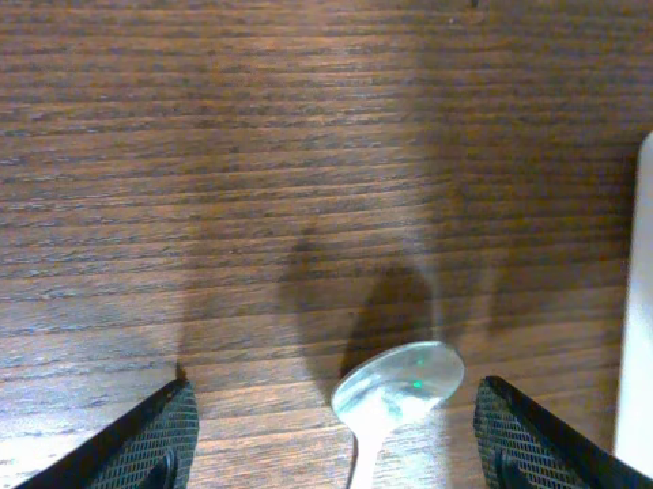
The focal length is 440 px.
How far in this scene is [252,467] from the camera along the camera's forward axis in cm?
10.7

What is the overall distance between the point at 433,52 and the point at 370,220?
3.5 cm

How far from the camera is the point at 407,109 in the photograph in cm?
8.7

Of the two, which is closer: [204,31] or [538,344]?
[204,31]

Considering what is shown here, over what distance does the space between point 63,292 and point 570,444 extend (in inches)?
3.62

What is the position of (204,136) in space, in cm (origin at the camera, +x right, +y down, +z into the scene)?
(-2.2, -2.0, 8.2)

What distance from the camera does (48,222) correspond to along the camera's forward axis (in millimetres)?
82

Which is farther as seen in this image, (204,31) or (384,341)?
(384,341)

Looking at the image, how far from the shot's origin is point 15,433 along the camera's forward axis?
94 millimetres

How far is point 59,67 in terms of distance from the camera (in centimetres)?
7.5

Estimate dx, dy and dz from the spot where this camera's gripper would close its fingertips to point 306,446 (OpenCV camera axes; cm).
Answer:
(-0.6, 1.5, 1.3)

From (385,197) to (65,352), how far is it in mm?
72

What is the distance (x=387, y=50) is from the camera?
0.273 feet

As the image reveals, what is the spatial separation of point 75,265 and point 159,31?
0.150 feet

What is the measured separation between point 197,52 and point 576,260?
0.095 metres

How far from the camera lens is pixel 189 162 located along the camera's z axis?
83 mm

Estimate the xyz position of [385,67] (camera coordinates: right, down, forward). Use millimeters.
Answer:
(11, -34, 84)

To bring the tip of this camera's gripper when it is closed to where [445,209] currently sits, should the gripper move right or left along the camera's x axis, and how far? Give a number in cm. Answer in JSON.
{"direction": "right", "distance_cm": 2.4}

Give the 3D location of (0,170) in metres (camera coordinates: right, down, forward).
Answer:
(-0.057, -0.013, 0.078)

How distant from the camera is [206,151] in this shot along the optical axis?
0.083 m

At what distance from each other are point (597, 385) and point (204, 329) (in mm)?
106

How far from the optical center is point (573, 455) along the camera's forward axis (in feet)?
0.197

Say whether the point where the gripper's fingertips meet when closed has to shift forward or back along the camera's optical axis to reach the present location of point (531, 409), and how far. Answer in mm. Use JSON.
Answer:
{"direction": "back", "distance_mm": 21}

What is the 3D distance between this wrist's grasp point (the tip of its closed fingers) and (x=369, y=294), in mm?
24
